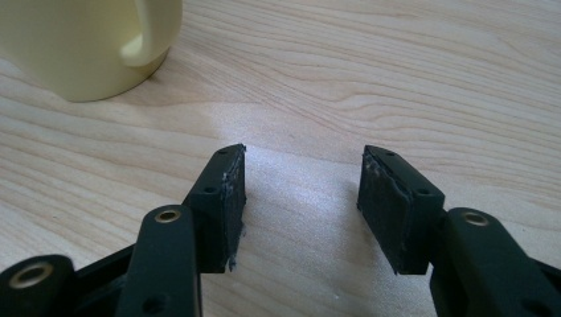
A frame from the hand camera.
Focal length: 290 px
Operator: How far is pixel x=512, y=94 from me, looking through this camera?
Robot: Roughly 13.5 cm
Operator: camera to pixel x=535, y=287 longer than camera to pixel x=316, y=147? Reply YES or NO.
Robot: NO
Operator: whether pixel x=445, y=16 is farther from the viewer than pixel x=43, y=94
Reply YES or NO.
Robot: YES
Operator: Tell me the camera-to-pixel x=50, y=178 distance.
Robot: Roughly 11.5 cm
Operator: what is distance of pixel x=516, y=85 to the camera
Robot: Roughly 13.8 cm
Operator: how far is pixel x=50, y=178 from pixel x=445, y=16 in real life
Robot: Roughly 21.3 cm
